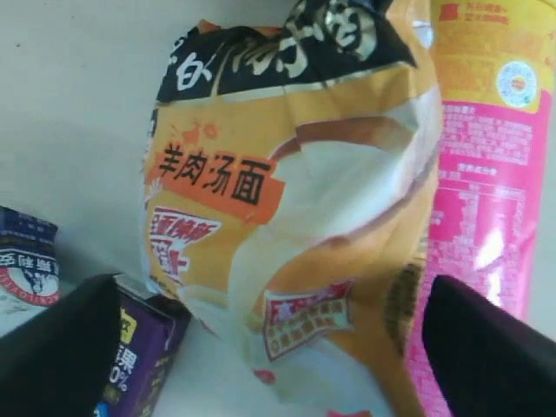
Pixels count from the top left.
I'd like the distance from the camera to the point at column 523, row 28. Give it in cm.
About 12.6 centimeters.
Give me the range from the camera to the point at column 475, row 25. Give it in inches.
About 4.9 inches from the camera.
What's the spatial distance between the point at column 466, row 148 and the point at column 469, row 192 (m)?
roughly 0.013 meters
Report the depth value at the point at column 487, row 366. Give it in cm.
It's 8.7 centimeters away.
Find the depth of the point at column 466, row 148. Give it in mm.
Its depth is about 127 millimeters.
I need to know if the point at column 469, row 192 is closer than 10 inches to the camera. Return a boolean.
true
